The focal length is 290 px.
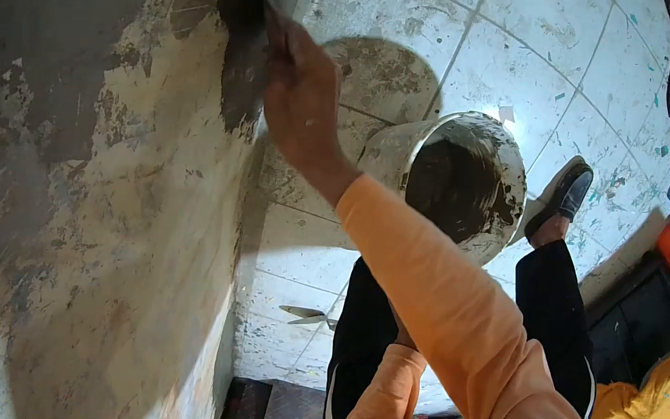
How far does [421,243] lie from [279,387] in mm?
1848

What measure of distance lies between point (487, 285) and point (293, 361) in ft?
4.652

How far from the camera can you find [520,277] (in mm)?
617

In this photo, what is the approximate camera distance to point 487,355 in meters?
0.190

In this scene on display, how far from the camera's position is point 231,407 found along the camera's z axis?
1.518 m

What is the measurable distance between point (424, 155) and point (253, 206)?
0.449 m

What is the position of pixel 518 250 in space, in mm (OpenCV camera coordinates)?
(551, 112, 726)

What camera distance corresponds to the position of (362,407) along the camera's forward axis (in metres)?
0.314

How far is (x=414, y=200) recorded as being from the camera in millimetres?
609

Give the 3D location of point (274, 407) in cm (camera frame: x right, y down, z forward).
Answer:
(-39.6, 128.7, 152.5)

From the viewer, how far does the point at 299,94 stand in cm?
23.1

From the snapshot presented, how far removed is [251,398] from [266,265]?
1325 millimetres

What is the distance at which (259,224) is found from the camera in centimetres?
78.1

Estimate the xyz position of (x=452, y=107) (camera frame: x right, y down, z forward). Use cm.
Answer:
(24.3, -21.5, 53.6)

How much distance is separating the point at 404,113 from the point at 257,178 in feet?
1.234

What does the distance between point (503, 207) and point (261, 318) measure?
3.401 feet

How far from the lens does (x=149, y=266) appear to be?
24.2 cm

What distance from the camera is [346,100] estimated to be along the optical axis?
0.565 meters
